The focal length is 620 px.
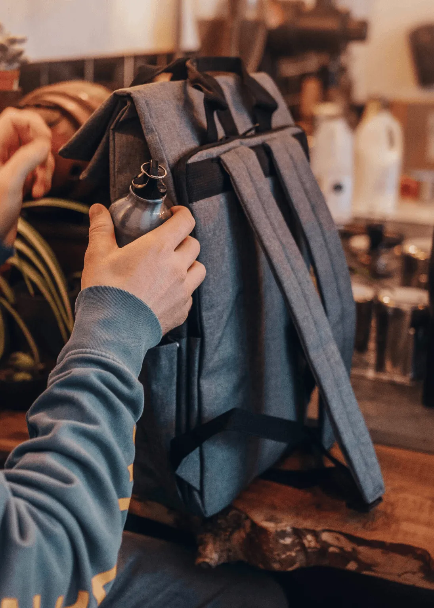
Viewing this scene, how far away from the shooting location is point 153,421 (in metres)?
0.77

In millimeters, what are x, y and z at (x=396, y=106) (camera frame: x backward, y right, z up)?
(-3064, 888, 974)

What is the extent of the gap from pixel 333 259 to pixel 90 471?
0.58m

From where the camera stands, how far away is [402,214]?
95.2 inches

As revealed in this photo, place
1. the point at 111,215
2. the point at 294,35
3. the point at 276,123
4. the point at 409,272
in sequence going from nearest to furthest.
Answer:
the point at 111,215, the point at 276,123, the point at 409,272, the point at 294,35

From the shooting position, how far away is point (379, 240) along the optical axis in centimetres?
154

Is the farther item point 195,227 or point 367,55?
point 367,55

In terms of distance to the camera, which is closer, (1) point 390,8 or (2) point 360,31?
(2) point 360,31

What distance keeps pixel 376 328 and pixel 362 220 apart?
3.79 ft

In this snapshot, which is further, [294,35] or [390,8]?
[390,8]

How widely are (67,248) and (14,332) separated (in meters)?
0.20

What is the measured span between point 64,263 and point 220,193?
1.20ft

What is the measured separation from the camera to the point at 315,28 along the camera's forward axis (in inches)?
88.8

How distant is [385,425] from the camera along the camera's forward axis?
1.02 metres

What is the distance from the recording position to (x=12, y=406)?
1.03 meters

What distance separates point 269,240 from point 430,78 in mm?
3102

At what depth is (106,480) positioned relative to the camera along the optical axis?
0.52m

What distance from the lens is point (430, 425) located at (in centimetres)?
103

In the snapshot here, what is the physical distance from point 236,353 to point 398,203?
204 centimetres

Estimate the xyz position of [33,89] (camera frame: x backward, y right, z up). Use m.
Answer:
(-1.37, -0.41, 0.47)

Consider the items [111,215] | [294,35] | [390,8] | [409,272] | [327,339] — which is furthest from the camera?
[390,8]

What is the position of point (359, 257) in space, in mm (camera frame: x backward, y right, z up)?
(-1651, 379, 123)

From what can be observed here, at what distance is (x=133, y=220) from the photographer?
665 millimetres
